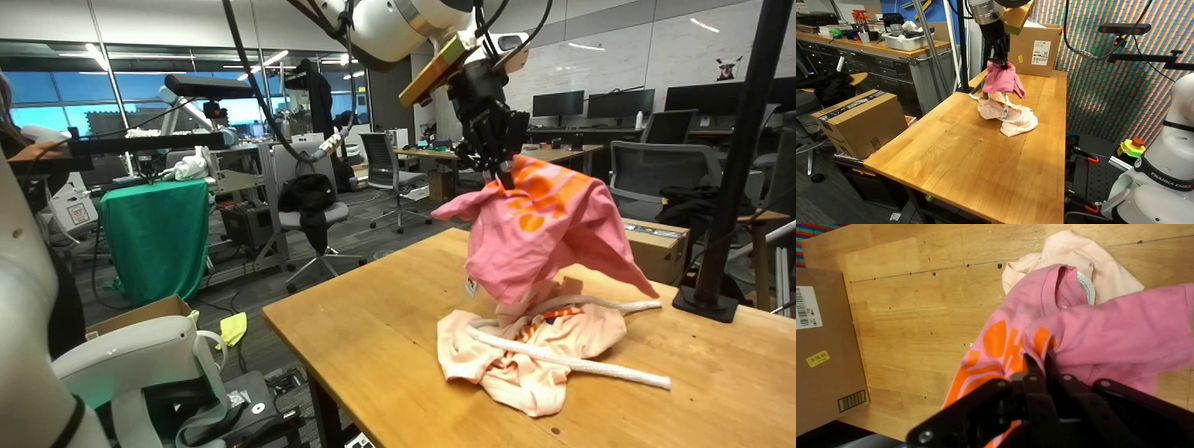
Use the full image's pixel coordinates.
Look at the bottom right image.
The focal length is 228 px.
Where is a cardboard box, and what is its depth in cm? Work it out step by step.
Location: (827, 348)
Opposite edges: (832, 271), (832, 421)
Size in the image = 421 − 271 = 150 px
True size ≈ 39.7 cm
Depth = focal length × true size / size in the image = 228 × 39.7 / 150 = 60.3 cm
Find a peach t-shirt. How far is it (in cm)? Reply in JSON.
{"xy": [1107, 271], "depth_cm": 33.3}
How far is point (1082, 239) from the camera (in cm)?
34.1
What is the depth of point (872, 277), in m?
0.589
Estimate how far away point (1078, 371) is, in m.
0.171
